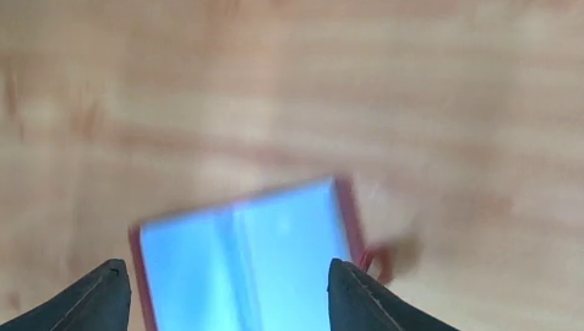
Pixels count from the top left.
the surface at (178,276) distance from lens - 0.334 meters
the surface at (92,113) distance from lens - 0.374 meters
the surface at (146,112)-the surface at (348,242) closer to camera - the surface at (348,242)
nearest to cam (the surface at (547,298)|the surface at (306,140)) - the surface at (547,298)
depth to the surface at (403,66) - 0.291 meters
